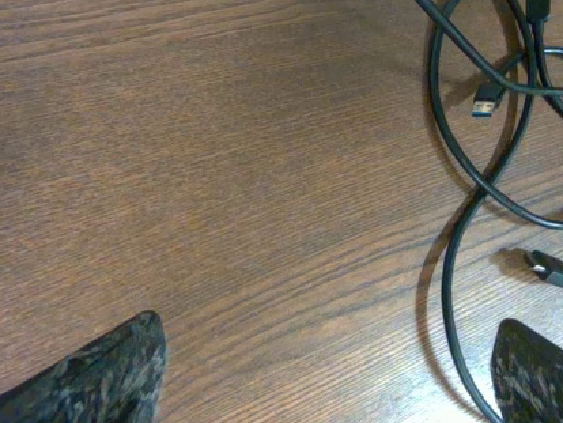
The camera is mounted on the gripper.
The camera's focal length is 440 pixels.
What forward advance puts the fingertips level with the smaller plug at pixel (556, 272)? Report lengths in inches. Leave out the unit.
5.8
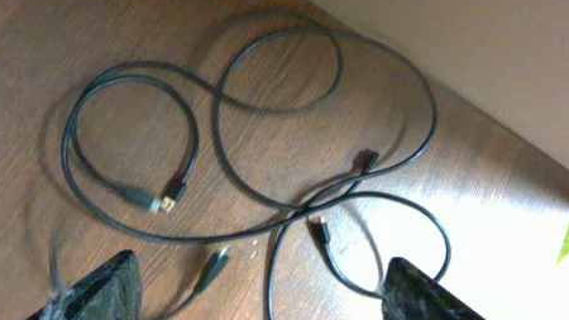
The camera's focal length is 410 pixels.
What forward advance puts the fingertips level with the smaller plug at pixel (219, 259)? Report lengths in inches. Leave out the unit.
9.6
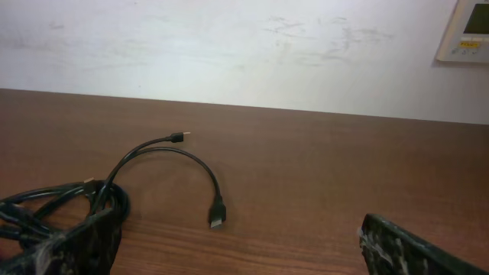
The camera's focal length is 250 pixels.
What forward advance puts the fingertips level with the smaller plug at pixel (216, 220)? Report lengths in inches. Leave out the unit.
6.3
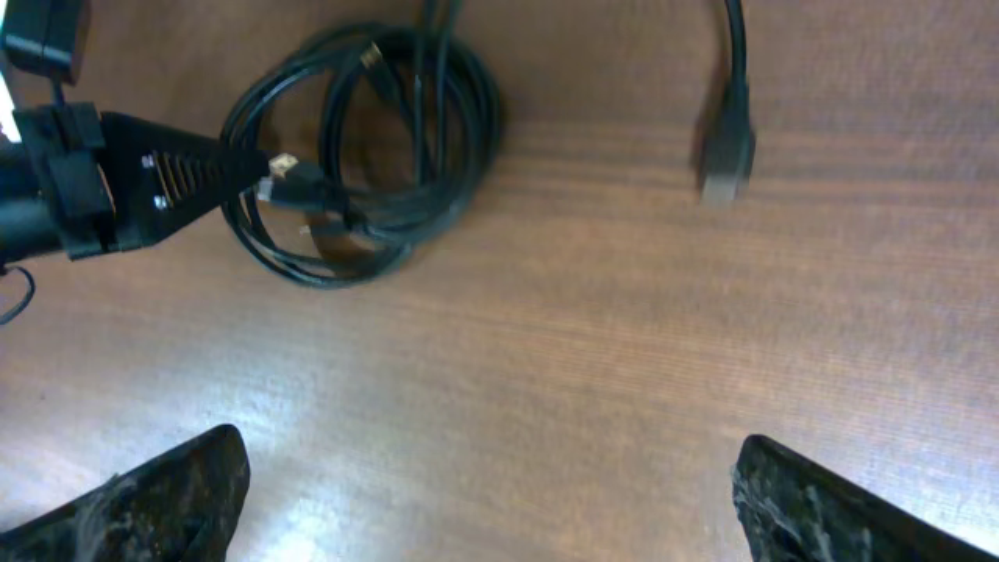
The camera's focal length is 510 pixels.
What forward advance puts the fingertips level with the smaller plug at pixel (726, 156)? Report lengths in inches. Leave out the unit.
6.1
